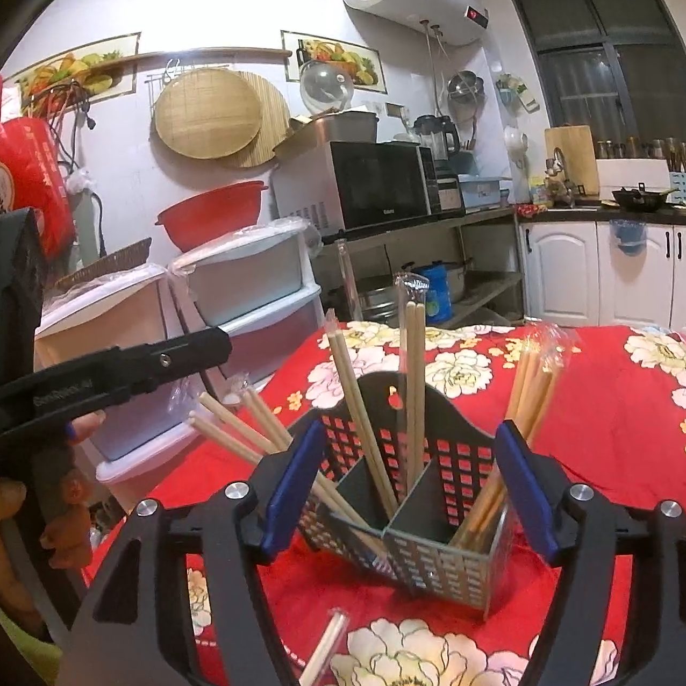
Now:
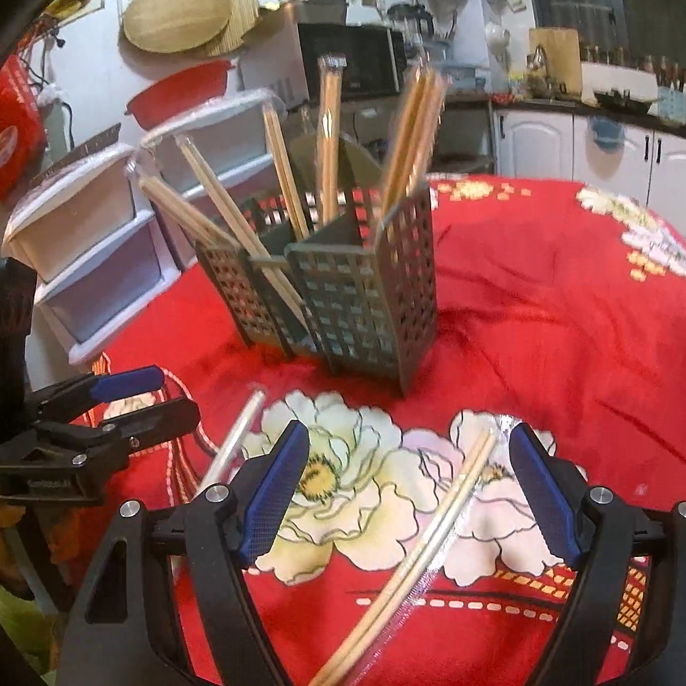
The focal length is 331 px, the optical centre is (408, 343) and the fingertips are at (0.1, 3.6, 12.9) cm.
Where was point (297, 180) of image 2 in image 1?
[370, 415]
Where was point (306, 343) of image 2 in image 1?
[384, 570]
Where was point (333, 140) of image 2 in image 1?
[418, 392]
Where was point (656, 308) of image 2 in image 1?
out of view
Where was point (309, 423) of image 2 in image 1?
[396, 648]
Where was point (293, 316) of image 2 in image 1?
[375, 556]
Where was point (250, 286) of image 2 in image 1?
[328, 527]
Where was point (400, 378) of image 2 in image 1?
[484, 611]
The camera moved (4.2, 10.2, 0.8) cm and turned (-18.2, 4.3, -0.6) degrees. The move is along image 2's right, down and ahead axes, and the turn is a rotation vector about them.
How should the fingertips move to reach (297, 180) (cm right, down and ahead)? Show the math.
Same point in image 1: (370, 415)
Lens distortion: too large to triangulate
Depth ≈ 22.4 cm
Right of the camera ≈ -8.7 cm
Down from the camera ≈ -12.6 cm
From the fingertips = (right, down, depth) − fingertips = (-8.7, -12.6, 22.4) − (0.1, 3.6, 12.9) = (-8.8, -16.2, 9.5) cm
Is that point where the fingertips would close? no
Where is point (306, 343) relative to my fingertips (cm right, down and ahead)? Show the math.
Same point in image 1: (384, 570)
Lens distortion: too large to triangulate
Depth ≈ 24.7 cm
Right of the camera ≈ -7.9 cm
Down from the camera ≈ 0.0 cm
From the fingertips = (right, down, depth) − fingertips = (-7.9, 0.0, 24.7) − (0.1, 3.6, 12.9) = (-8.0, -3.6, 11.8) cm
Is that point where the fingertips would close? no
